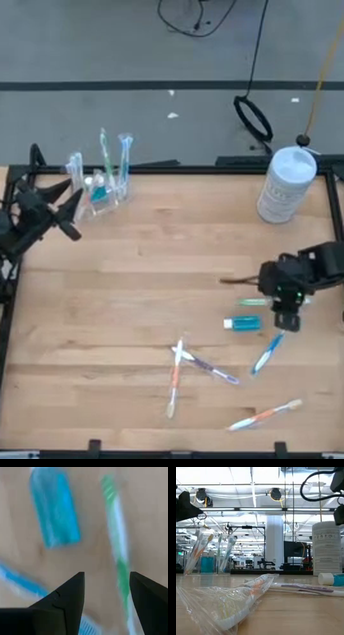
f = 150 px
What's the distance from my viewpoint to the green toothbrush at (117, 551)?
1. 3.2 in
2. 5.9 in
2
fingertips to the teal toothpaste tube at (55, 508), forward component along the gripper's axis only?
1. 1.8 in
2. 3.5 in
1
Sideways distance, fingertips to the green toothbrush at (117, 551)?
right 0.6 in
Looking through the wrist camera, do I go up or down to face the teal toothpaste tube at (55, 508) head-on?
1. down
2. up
2
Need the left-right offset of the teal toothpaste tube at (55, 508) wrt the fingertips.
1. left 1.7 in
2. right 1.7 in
1
